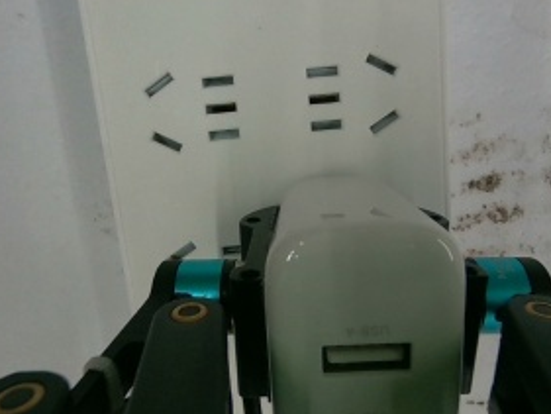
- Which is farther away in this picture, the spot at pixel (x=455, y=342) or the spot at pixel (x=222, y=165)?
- the spot at pixel (x=222, y=165)
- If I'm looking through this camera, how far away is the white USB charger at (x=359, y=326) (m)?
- 0.060 m
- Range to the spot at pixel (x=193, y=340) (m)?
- 0.064 m
